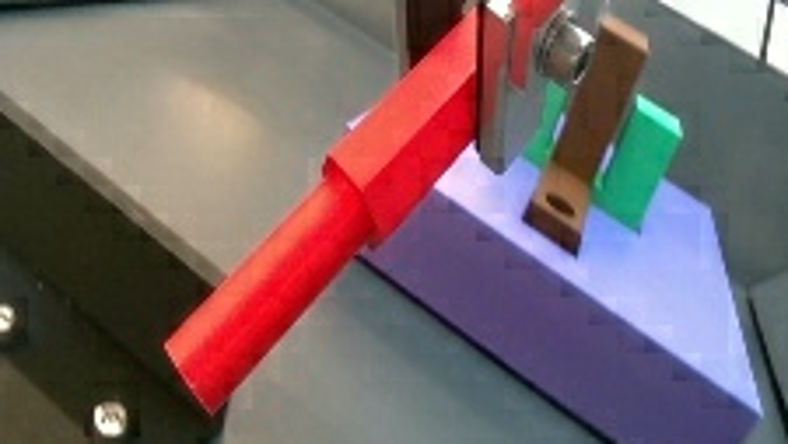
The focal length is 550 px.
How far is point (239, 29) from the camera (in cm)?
47.0
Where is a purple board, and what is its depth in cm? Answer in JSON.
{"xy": [635, 337], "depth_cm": 26.4}
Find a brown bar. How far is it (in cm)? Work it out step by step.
Pixel: (562, 201)
Edge pixels: (564, 125), (610, 141)
Span in the image = √((610 - 564)² + (141 - 125)²) = 49 px
True span ≈ 2.9 cm
Distance from the camera = focal length × true span / span in the image = 550 × 2.9 / 49 = 32.6 cm
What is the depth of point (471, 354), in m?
0.293
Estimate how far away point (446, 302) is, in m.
0.296
